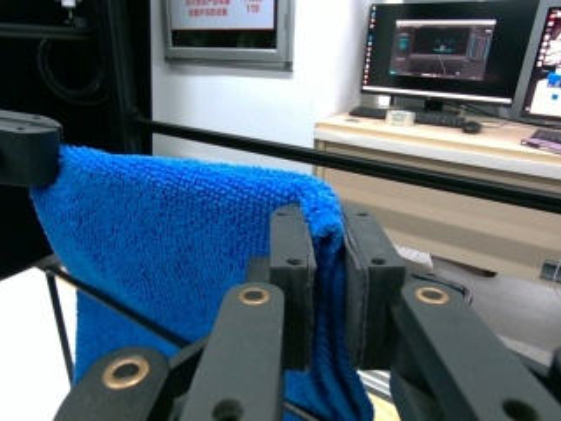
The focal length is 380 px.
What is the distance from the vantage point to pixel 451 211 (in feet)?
4.195

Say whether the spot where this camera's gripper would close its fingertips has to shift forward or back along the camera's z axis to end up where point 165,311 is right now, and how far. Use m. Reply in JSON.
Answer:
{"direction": "forward", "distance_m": 0.041}

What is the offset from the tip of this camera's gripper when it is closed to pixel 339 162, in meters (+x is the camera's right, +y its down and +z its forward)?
(0.157, -0.143, 0.968)

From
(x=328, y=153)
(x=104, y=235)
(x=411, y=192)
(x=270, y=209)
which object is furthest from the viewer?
(x=411, y=192)

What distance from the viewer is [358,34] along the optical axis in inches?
62.86

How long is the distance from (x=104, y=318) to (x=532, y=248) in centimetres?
132.6

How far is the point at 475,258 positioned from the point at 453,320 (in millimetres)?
1389

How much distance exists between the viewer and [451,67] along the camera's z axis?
4.917ft

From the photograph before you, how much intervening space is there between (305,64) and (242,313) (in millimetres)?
1406

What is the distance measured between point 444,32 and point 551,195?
3.058 feet

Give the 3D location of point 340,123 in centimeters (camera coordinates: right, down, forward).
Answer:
(22.4, -32.1, 140.5)

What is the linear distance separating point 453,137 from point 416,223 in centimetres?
32.2

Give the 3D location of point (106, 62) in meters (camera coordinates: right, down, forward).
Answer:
(-0.654, -0.557, 1.429)

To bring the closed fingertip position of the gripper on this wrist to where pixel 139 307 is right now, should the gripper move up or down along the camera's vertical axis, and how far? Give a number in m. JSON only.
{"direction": "down", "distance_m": 0.035}

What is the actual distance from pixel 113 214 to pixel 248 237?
67 mm

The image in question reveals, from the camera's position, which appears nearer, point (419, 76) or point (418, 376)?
point (418, 376)

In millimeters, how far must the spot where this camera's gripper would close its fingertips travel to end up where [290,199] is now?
13

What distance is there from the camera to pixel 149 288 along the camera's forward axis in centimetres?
15.3

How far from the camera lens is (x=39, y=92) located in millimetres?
1389

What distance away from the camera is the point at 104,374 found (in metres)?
0.055

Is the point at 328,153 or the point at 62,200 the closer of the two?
the point at 62,200

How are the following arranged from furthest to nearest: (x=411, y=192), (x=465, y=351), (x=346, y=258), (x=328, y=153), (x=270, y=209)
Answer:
(x=411, y=192) → (x=328, y=153) → (x=270, y=209) → (x=346, y=258) → (x=465, y=351)

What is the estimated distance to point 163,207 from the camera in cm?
13.5

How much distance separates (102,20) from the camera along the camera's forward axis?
136.4cm

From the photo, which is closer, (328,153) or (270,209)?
(270,209)

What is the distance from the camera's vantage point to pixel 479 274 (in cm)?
184.3

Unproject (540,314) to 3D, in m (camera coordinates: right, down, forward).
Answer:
(1.091, 0.437, 1.569)
